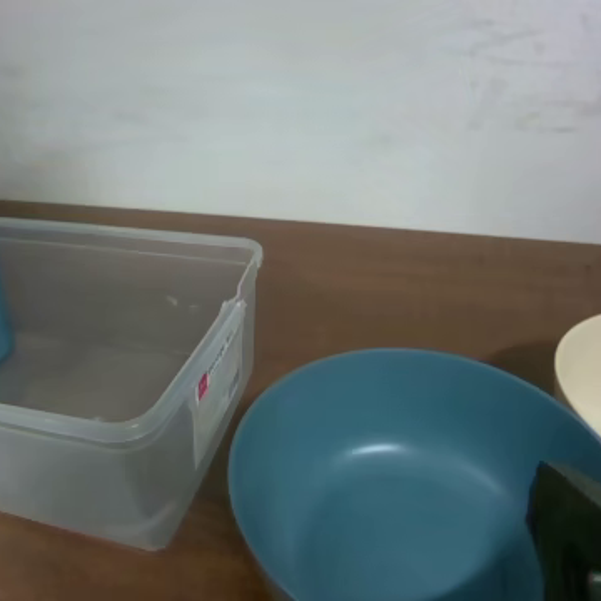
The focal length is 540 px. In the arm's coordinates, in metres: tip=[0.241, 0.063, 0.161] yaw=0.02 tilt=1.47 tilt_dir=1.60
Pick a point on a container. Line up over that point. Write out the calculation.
Container: pixel (84, 428)
Spot straight below the gripper: below the picture
Gap right in the picture: about -0.070 m
Gap up in the picture: about 0.102 m
Picture right, in the arm's axes = (cos(yaw), sin(yaw)) = (cos(0.02), sin(0.02)) = (1.000, 0.020)
Picture up, in the arm's axes = (-sin(yaw), cos(yaw)) = (-0.020, 1.000)
Move = gap right * picture right + gap up * picture up = -0.070 * (1.000, 0.020) + 0.102 * (-0.020, 1.000) = (-0.072, 0.101) m
New position = tip + move = (0.241, 0.063) + (-0.072, 0.101) = (0.169, 0.164) m
Length of the move = sqrt((-0.072)^2 + 0.101^2) = 0.124 m
Lined up already (within 0.02 m)? 0.124 >= 0.02, so no
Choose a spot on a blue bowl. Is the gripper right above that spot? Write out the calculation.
Blue bowl: pixel (391, 444)
Spot straight below the gripper: below the picture
Gap right in the picture: about 0.077 m
Gap up in the picture: about 0.162 m
Picture right, in the arm's axes = (cos(yaw), sin(yaw)) = (cos(0.02), sin(0.02)) = (1.000, 0.020)
Picture up, in the arm's axes = (-sin(yaw), cos(yaw)) = (-0.020, 1.000)
Move = gap right * picture right + gap up * picture up = 0.077 * (1.000, 0.020) + 0.162 * (-0.020, 1.000) = (0.074, 0.164) m
New position = tip + move = (0.241, 0.063) + (0.074, 0.164) = (0.315, 0.227) m
Length of the move = sqrt(0.074^2 + 0.164^2) = 0.180 m
Lined up (within 0.02 m)? 0.180 >= 0.02, so no
